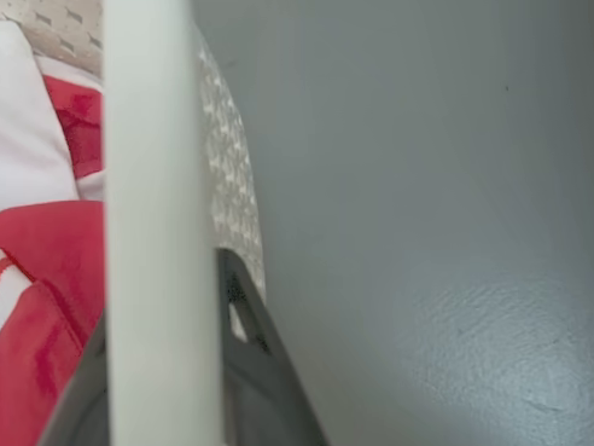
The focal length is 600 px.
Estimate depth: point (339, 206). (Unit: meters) about 0.215m
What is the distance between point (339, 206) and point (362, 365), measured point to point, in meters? about 0.055m
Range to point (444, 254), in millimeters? about 209mm
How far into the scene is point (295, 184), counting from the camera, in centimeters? about 21.8cm
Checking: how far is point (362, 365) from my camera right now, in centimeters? about 21.0cm
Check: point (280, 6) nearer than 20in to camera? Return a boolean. true
